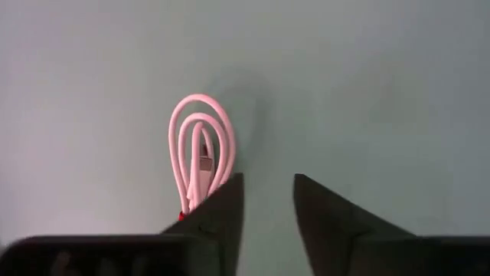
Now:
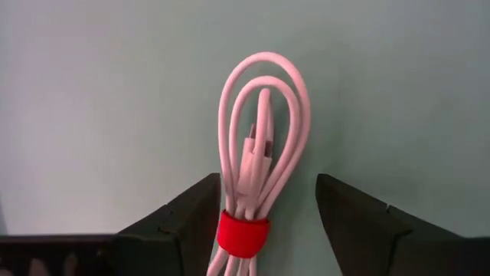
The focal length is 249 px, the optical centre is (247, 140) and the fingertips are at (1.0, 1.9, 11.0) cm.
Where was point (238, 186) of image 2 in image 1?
[188, 194]
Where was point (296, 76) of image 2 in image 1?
[221, 112]
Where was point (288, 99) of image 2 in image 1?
[216, 129]
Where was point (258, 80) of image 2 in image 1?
[193, 116]
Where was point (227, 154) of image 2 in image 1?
[178, 172]
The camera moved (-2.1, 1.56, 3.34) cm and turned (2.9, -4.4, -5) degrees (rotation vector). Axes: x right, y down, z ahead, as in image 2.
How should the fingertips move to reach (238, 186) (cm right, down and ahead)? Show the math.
Match in image 1: (188, 194)
Lens distortion: small
Without the rotation = (188, 194) rotated by (-2.9, 4.4, 5) degrees = (202, 202)
Parallax in x = 202 - 238 = -36 px
Pixels from centre = 202 - 247 = -45 px
Depth = (focal length · move right - pixels from centre · move ahead) / parallax = (249 · (-2.1) - (-45) · 3.34) / (-36) = (-522.9 - (-150.3)) / (-36) = -372.6 / (-36) = 10.4 cm
Right of the camera = (x - centre x) · depth / focal length = (238 - 247) · 10.4 / 249 = -0.4 cm
Down from the camera = (y - centre y) · depth / focal length = (186 - 140) · 10.4 / 249 = 1.9 cm
Offset = (right, down, depth) - fingertips = (-0.4, 1.9, 10.4) - (1.0, 1.9, 11.0) = (-1.4, 0.0, -0.6) cm
Would the fingertips close on that exact spot? yes
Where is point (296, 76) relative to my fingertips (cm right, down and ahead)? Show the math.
Match in image 1: (221, 112)
Lens distortion: small
Without the rotation = (221, 112) rotated by (-2.9, 4.4, 5) degrees = (242, 123)
Parallax in x = 242 - 296 = -54 px
Pixels from centre = 242 - 247 = -5 px
Depth = (focal length · move right - pixels from centre · move ahead) / parallax = (249 · (-2.1) - (-5) · 3.34) / (-54) = (-522.9 - (-16.7)) / (-54) = -506.2 / (-54) = 9.4 cm
Right of the camera = (x - centre x) · depth / focal length = (296 - 247) · 9.4 / 249 = 1.8 cm
Down from the camera = (y - centre y) · depth / focal length = (76 - 140) · 9.4 / 249 = -2.4 cm
Offset = (right, down, depth) - fingertips = (1.8, -2.4, 9.4) - (1.0, 1.9, 11.0) = (0.8, -4.3, -1.6) cm
Would the fingertips close on that exact spot? no
